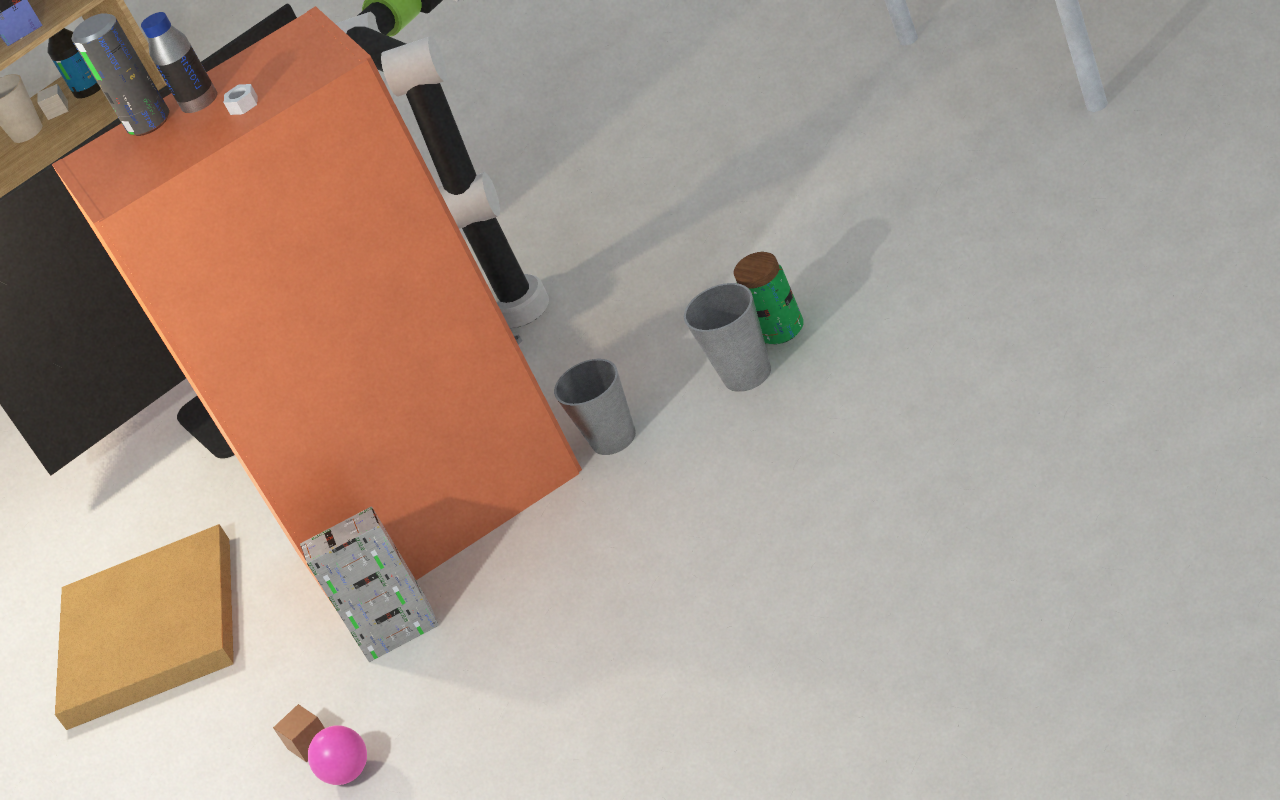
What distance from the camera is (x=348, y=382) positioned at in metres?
2.778

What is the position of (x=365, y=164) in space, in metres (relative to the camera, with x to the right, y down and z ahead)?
(-0.305, -0.262, 2.662)

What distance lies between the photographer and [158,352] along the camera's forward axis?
10.674ft

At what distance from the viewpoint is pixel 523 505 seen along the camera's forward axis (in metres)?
2.973

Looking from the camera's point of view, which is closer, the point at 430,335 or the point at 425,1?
the point at 430,335

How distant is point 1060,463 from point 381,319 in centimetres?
79.2

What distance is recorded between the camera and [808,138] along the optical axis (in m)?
3.364

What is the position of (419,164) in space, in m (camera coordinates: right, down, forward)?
(-0.248, -0.265, 2.693)

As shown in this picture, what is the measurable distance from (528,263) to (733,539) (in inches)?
28.86

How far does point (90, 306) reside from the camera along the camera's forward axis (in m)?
3.171

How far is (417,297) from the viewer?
9.086 feet

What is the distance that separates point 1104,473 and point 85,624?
131.0cm

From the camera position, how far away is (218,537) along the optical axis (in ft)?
10.192

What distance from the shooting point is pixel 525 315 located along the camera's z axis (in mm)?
3257

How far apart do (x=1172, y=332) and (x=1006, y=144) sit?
49.0 centimetres

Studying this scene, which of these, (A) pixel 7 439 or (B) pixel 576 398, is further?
(A) pixel 7 439

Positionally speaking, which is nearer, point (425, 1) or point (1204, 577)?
point (1204, 577)

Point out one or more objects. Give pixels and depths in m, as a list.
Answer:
- nut [240, 99]: 2.606 m
- cup [597, 405]: 2.933 m
